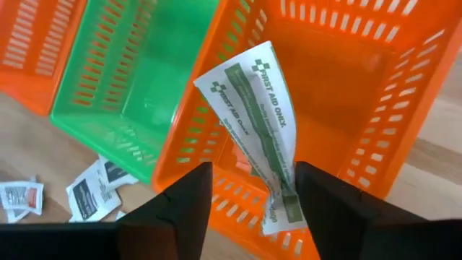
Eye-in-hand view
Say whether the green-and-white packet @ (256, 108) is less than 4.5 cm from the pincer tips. Yes
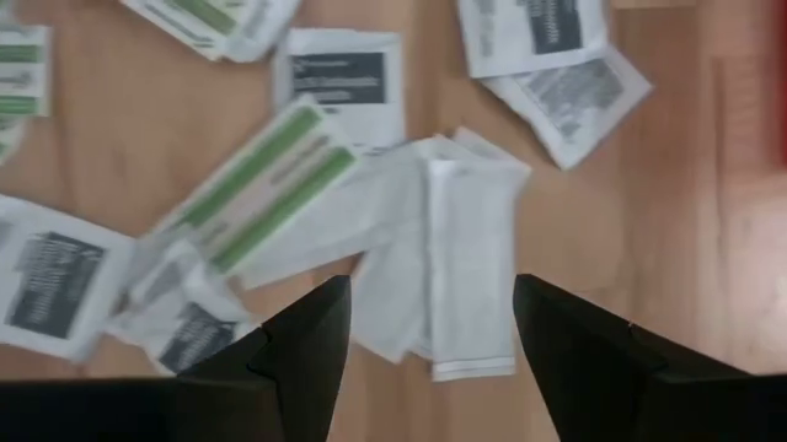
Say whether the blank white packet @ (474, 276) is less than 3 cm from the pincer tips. No
